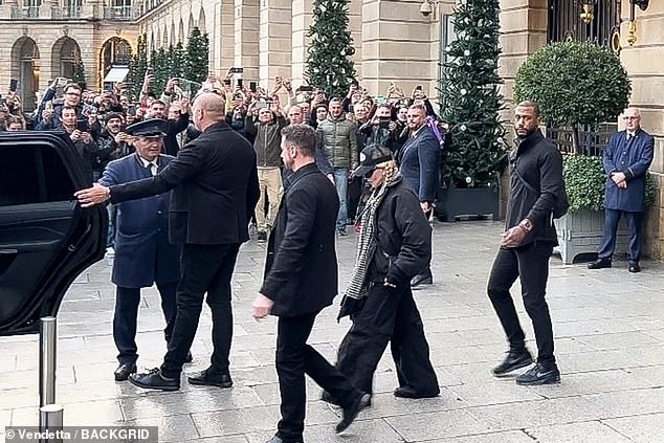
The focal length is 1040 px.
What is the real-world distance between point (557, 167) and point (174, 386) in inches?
115

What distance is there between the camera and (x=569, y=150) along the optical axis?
14250 millimetres

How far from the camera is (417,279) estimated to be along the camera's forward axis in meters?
10.6

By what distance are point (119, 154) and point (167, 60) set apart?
29.6m

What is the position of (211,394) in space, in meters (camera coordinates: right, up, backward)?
(-0.79, -1.13, -6.79)

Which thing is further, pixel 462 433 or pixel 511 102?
pixel 511 102

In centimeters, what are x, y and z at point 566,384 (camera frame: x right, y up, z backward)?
(158, -110, -698)

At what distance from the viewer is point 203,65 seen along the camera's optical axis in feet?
115

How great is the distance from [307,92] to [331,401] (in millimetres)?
12239

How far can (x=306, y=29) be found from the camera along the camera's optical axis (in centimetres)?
2475

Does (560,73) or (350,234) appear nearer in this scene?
(560,73)

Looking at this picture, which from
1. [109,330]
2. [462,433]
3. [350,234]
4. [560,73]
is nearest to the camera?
[462,433]

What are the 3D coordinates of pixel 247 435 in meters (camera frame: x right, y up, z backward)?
(-0.49, -1.24, -5.98)

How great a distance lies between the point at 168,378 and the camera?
6848 millimetres

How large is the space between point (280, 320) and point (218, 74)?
1238 inches

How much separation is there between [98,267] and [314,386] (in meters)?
5.96

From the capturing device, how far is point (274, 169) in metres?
14.0

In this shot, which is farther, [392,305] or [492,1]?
[492,1]

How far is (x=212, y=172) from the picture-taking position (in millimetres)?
6688

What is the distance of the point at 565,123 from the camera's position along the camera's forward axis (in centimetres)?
1208

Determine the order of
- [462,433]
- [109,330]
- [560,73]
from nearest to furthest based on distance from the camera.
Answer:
[462,433] → [109,330] → [560,73]

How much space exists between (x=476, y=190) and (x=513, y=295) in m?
6.19

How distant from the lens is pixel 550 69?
1195 centimetres
